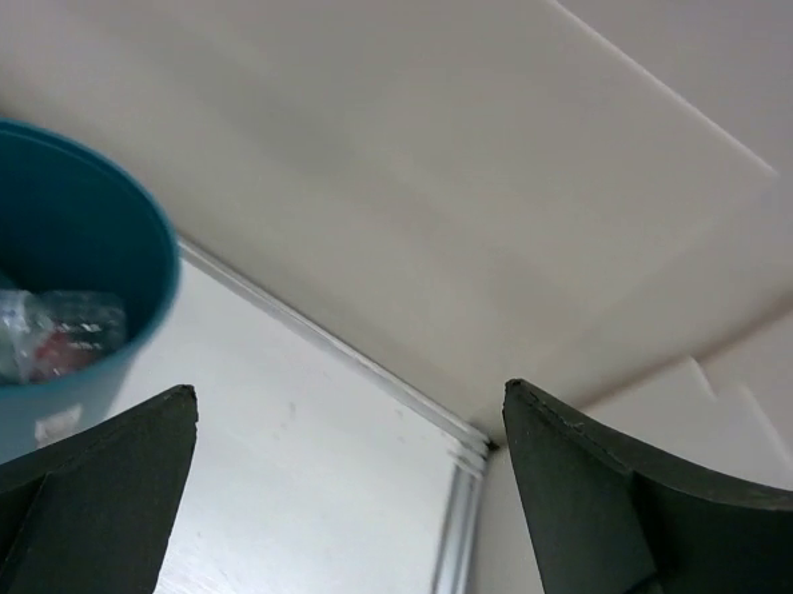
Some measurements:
- Tell me how far the end effector's fingertips are from the label located at column 59, row 426. I need it in centimeters.
- 31.7 cm
- you're the gripper. is the bin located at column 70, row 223 less than 20 cm from your fingertips?
- no
